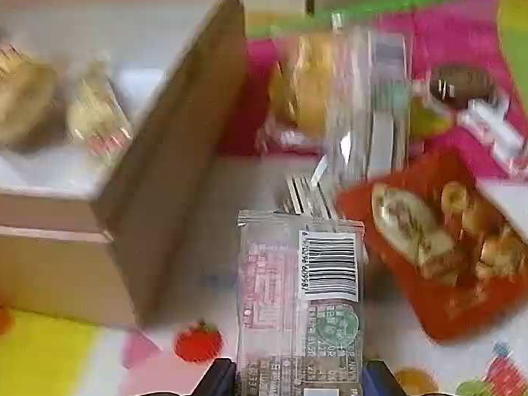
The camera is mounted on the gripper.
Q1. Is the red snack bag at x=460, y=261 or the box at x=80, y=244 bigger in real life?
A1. the box

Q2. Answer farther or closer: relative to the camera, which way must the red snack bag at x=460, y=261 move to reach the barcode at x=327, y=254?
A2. closer

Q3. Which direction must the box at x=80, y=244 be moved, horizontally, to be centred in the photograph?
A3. right

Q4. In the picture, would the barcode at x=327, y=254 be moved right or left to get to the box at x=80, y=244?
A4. left

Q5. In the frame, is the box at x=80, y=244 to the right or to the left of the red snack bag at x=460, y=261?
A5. left

